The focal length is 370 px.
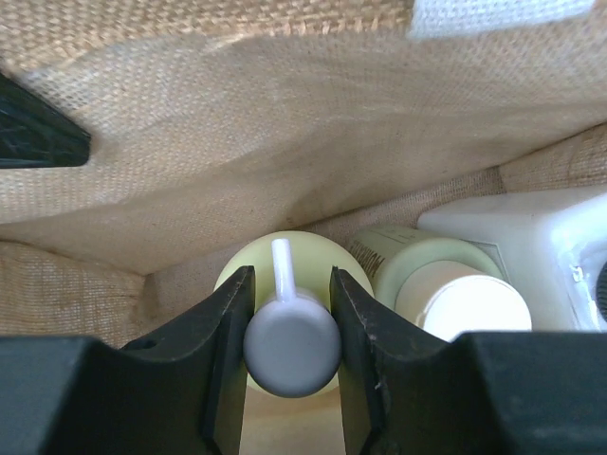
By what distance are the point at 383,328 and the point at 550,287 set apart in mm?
92

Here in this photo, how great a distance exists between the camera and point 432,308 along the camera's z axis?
0.144 meters

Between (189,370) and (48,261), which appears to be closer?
(189,370)

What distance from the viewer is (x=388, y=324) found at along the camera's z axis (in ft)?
0.290

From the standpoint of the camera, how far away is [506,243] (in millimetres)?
154

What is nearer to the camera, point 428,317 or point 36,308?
point 428,317

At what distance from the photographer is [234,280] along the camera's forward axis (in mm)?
130

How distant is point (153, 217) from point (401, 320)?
15.5 cm

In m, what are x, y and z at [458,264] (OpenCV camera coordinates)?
(0.070, 0.015, 0.163)

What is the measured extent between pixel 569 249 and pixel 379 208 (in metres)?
0.163

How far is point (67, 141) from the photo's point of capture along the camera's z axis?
0.121 metres

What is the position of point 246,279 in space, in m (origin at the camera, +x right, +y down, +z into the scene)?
(-0.018, 0.017, 0.131)

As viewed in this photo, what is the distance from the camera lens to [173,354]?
2.65 inches

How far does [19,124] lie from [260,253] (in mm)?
95

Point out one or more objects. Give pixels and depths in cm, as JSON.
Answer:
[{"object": "white rectangular bottle", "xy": [531, 238], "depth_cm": 14.2}]

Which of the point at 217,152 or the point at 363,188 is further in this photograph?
the point at 363,188

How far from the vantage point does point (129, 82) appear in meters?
0.108

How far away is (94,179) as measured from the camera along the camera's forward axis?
149mm
